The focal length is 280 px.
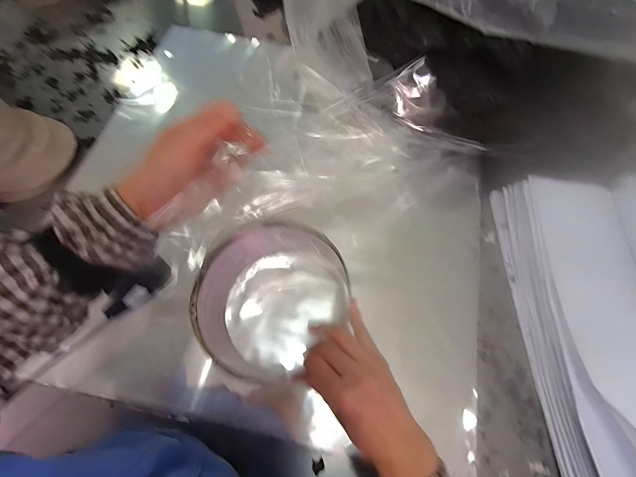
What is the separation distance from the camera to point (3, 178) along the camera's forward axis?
1.444 ft

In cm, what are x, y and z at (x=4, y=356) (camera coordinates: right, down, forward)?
(-25.7, 9.6, 23.2)

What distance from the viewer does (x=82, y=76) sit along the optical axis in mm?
589

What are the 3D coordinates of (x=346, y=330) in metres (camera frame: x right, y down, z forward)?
(0.030, 0.098, 0.303)

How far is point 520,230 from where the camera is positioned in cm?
47.5

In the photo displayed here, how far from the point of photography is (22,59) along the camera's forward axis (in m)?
0.59

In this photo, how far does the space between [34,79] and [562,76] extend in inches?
40.63

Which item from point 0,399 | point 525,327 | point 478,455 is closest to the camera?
point 0,399

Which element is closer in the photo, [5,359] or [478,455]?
[5,359]

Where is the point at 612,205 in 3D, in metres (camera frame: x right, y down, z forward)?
(0.520, -0.059, 0.502)

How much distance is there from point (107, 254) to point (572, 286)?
27.25 inches

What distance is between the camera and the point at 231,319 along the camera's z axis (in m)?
0.42

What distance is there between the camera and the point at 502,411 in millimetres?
398

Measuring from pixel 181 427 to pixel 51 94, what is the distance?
2.190 feet

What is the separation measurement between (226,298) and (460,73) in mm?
593

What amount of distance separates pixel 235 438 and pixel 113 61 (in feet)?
2.49

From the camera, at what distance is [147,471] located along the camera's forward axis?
234mm

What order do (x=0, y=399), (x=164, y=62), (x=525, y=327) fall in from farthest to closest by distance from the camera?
(x=164, y=62) > (x=525, y=327) > (x=0, y=399)

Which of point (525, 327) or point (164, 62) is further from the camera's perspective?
point (164, 62)

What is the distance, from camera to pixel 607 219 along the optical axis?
0.50 meters

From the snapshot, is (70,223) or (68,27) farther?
(68,27)

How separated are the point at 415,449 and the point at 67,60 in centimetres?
92.3

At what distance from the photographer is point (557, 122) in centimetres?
54.3
